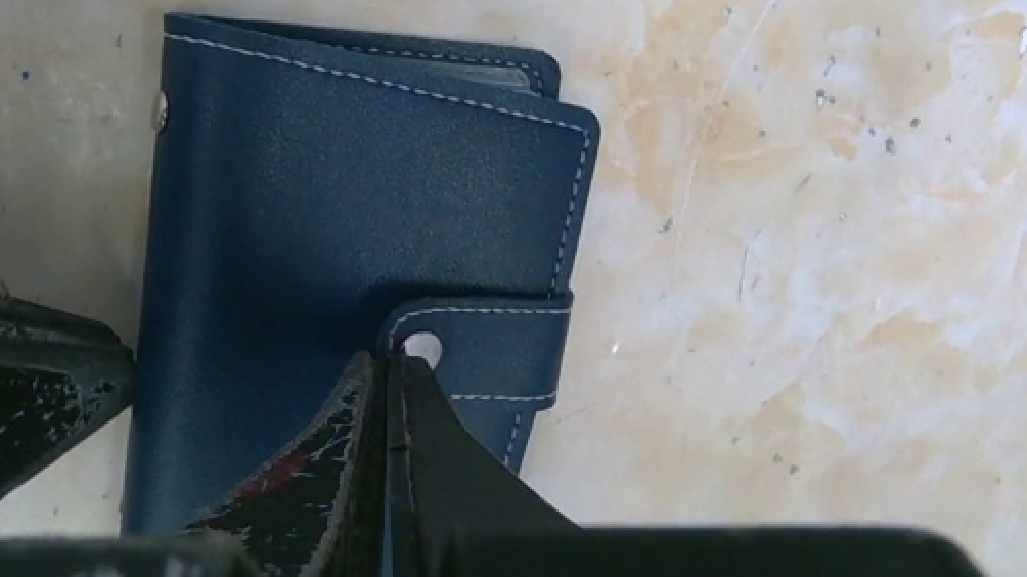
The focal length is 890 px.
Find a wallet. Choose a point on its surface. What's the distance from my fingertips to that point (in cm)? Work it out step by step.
Where the fingertips would meet: pixel (392, 369), depth: about 14.9 cm
Wallet: pixel (375, 158), depth: about 15.1 cm
Ahead = object depth - fingertip depth = 15.1 - 14.9 = 0.2 cm
Right of the fingertips: about -0.3 cm
Down from the fingertips: about -3.6 cm
Straight-line distance = sqrt(ahead^2 + right^2 + down^2) = sqrt(0.2^2 + (-0.3)^2 + (-3.6)^2) = 3.6 cm
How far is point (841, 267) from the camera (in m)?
0.196
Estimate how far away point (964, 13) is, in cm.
19.0
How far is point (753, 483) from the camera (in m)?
0.203
